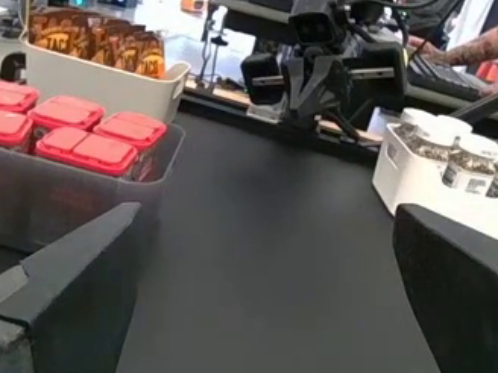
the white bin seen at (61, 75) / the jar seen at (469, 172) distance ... 0.50 meters
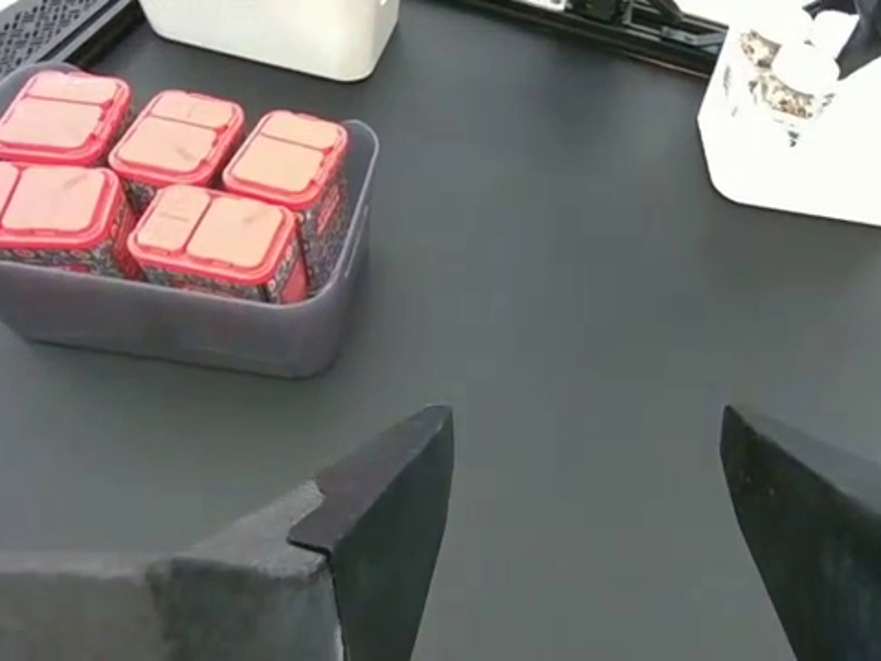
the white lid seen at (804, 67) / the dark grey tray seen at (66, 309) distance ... 0.48 meters
